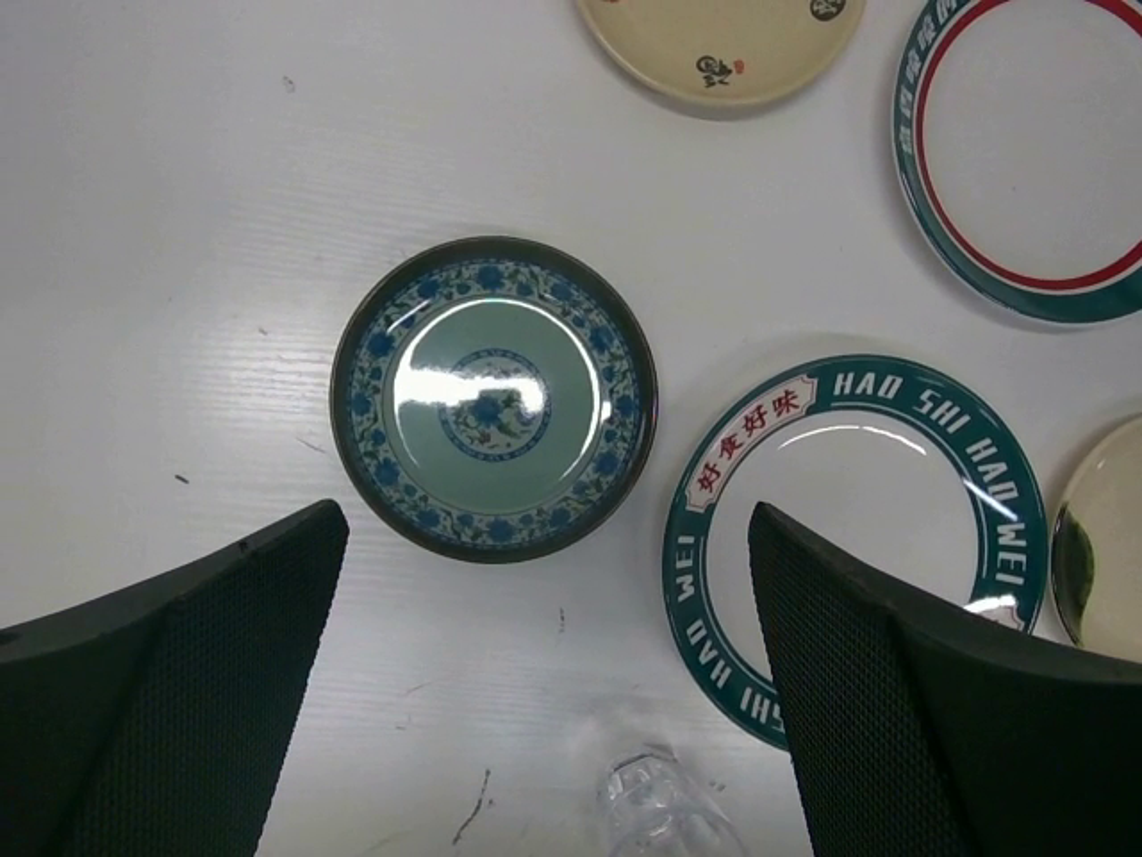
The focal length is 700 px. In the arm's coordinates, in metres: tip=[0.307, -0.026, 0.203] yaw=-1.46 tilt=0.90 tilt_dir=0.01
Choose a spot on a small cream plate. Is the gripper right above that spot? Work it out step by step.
Small cream plate: at (711, 52)
Going straight down, the gripper lands at: (512, 473)
Gap right in the picture ≈ 0.094 m
Gap up in the picture ≈ 0.206 m
Picture right, in the arm's axes = (cos(yaw), sin(yaw)) = (cos(-1.46), sin(-1.46)) = (0.111, -0.994)
Picture up, in the arm's axes = (-sin(yaw), cos(yaw)) = (0.994, 0.111)
Move = gap right × picture right + gap up × picture up = 0.094 × (0.111, -0.994) + 0.206 × (0.994, 0.111) = (0.215, -0.071) m
Target = tip + move = (0.307, -0.026) + (0.215, -0.071) = (0.522, -0.097) m
Length of the move = √(0.215² + (-0.071)²) = 0.226 m
Lined up (within 0.02 m)? 0.226 ≥ 0.02, so no
